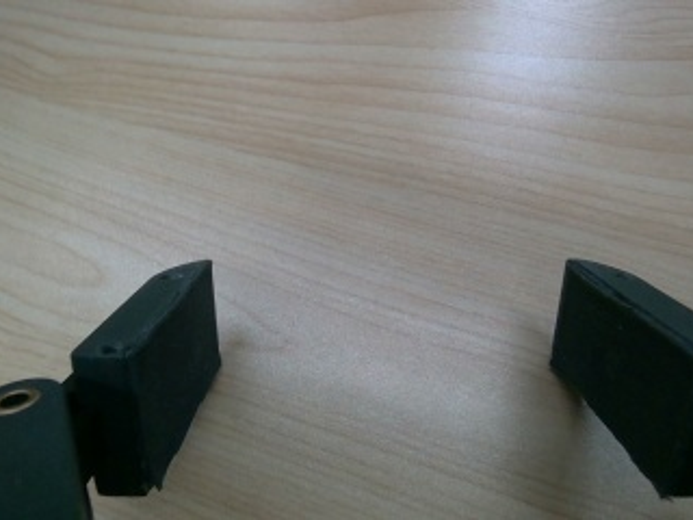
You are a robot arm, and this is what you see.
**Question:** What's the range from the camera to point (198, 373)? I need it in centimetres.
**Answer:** 8.1 cm.

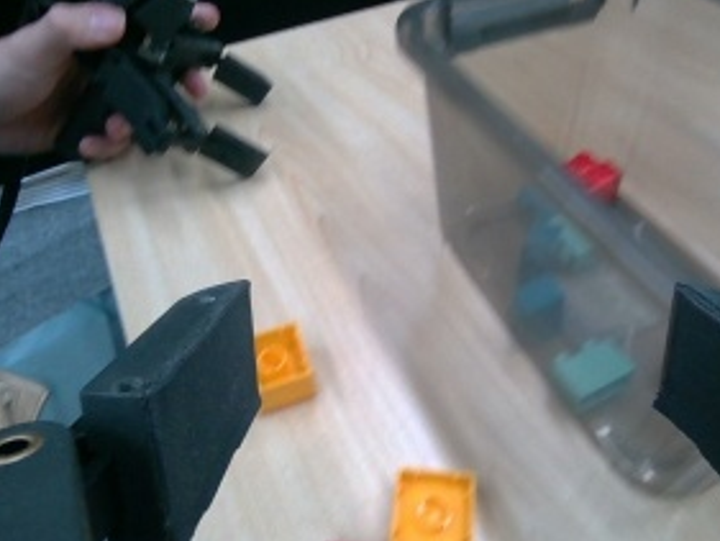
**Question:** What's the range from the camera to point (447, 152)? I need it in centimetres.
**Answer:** 26.5 cm.

